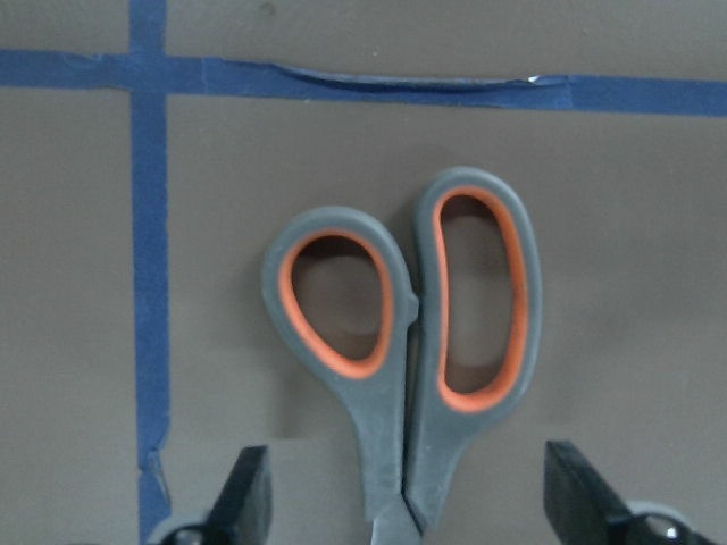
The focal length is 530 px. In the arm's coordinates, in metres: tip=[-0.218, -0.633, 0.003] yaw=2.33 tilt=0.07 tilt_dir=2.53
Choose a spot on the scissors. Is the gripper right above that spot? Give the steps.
Scissors: pixel (410, 460)
Where the gripper would land: (405, 464)
Offset right in the image ≈ 0.001 m
Offset up in the image ≈ 0.004 m
Image right, in the arm's axes = (cos(yaw), sin(yaw)) = (cos(2.33), sin(2.33)) = (-0.688, 0.725)
Image up, in the arm's axes = (-sin(yaw), cos(yaw)) = (-0.725, -0.688)
Move = offset right × image right + offset up × image up = 0.001 × (-0.688, 0.725) + 0.004 × (-0.725, -0.688) = (-0.004, -0.002) m
Target = tip + move = (-0.218, -0.633) + (-0.004, -0.002) = (-0.222, -0.635) m
Length of the move = √((-0.004)² + (-0.002)²) = 0.004 m
Lined up (within 0.02 m)? 0.004 < 0.02, so yes
